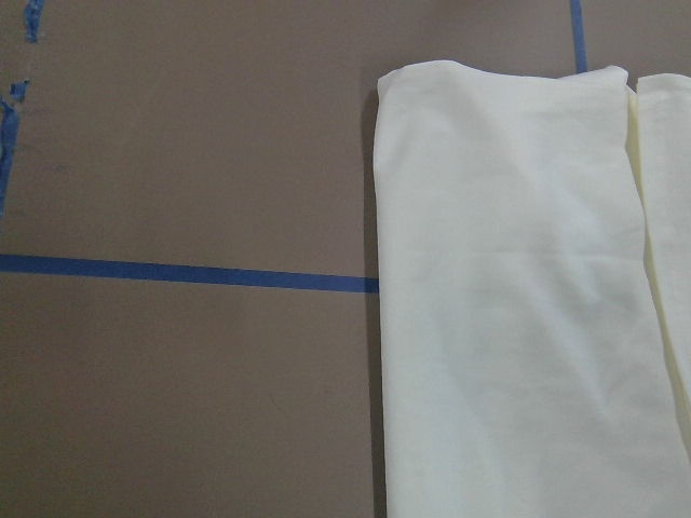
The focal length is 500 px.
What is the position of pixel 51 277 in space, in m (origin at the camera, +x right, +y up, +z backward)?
(-0.169, -0.009, -0.287)

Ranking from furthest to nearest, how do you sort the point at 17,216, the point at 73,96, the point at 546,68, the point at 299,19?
the point at 546,68 → the point at 299,19 → the point at 73,96 → the point at 17,216

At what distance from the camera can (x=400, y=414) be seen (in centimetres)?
30.3

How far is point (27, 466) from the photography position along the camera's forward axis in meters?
0.265

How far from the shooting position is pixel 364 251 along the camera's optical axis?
327 millimetres

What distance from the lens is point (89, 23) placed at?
0.325m

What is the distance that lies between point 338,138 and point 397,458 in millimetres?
208

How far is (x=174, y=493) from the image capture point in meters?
0.276

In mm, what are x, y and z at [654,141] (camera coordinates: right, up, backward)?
(242, 94, -393)

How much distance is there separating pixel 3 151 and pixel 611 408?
414mm

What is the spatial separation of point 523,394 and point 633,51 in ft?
0.990

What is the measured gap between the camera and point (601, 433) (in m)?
0.327

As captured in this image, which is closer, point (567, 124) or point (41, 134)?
point (41, 134)

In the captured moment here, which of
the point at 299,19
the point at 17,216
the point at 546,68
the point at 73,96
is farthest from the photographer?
the point at 546,68

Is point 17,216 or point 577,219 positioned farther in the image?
point 577,219

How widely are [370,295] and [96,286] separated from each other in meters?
0.163

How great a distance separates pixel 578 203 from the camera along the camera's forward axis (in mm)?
365

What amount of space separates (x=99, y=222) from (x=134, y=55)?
0.115 m

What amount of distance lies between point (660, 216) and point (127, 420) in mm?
391

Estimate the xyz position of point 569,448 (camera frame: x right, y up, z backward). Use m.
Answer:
(0.143, -0.119, -0.321)

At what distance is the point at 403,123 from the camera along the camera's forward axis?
13.69 inches

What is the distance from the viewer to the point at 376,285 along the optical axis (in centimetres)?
32.3

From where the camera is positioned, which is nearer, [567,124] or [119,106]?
[119,106]
